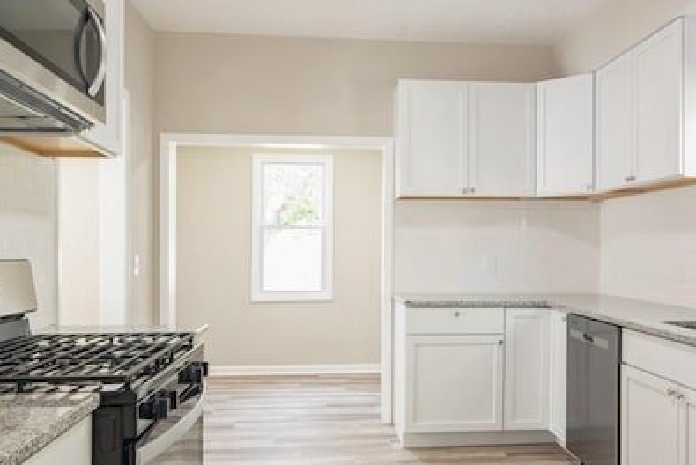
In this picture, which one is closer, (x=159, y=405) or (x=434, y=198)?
(x=159, y=405)

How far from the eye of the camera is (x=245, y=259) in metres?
6.09

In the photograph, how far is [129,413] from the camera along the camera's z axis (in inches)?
53.8

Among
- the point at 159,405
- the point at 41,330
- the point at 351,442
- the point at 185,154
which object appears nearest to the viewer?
the point at 159,405

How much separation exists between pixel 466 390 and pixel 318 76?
2.35m

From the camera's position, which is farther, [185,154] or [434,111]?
[185,154]

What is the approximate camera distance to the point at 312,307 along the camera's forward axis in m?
6.13

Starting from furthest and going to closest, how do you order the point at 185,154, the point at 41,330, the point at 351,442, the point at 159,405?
1. the point at 185,154
2. the point at 351,442
3. the point at 41,330
4. the point at 159,405

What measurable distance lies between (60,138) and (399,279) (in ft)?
8.56

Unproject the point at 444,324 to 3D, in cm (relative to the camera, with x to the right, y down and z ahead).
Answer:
(59, 56, 368)

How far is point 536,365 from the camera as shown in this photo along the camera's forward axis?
11.9ft

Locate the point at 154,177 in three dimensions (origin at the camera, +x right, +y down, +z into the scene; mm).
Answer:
(-1266, -359, 4248)

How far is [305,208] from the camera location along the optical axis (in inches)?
242

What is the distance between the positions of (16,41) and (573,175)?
3107 millimetres

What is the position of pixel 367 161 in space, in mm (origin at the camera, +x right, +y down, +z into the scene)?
(206, -697, 6117)

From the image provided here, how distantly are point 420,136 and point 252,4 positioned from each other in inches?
50.5

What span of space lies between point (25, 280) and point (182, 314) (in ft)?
13.0

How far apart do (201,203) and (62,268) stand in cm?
252

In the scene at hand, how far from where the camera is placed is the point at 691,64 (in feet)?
9.11

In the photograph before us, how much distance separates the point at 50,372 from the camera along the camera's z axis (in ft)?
4.90

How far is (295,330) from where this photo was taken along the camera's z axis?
6.10 meters

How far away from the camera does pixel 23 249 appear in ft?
7.63

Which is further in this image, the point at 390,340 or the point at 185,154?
the point at 185,154
